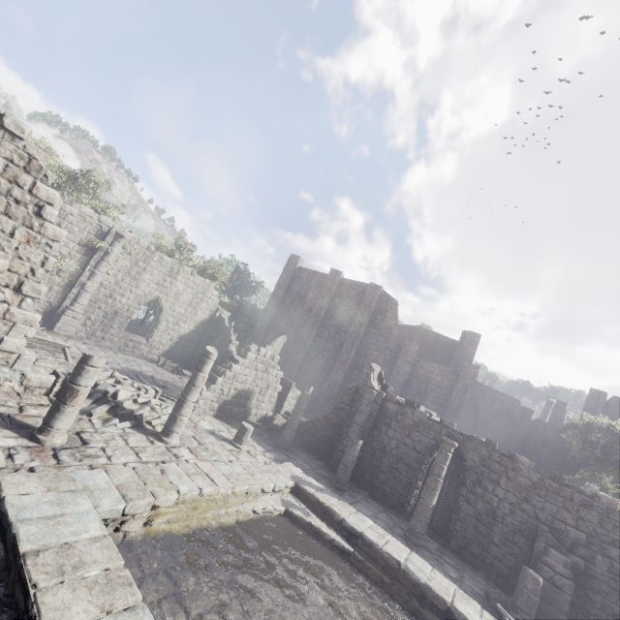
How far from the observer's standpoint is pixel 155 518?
6.93 metres

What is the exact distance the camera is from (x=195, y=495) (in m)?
7.69

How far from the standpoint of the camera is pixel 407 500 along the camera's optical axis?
1434 cm

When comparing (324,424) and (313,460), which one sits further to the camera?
(324,424)

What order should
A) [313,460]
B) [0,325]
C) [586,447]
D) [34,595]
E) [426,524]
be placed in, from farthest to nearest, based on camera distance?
[586,447] → [313,460] → [426,524] → [0,325] → [34,595]

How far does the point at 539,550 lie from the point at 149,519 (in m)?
13.6

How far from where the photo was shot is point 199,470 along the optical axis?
8727mm

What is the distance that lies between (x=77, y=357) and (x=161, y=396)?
4593 mm

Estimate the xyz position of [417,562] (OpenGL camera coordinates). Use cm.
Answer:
(319, -752, -924)

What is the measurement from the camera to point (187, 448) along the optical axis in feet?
34.6

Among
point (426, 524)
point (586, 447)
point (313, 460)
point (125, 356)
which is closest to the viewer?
point (426, 524)

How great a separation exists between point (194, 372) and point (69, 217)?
1290cm

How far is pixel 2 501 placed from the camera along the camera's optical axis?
504cm

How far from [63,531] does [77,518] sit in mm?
373

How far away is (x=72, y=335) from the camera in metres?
17.5

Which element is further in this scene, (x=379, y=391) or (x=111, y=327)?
(x=111, y=327)

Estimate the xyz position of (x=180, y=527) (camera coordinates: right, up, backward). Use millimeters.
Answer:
(-2984, -5018, -7152)

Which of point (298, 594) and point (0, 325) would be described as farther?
point (0, 325)

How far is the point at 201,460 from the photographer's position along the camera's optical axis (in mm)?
10141

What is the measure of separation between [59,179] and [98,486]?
2075 cm

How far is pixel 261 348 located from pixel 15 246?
10605mm

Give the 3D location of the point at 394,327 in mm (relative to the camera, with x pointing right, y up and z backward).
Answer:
(7870, -1664, -28781)

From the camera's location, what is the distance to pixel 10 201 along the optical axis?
7988 millimetres
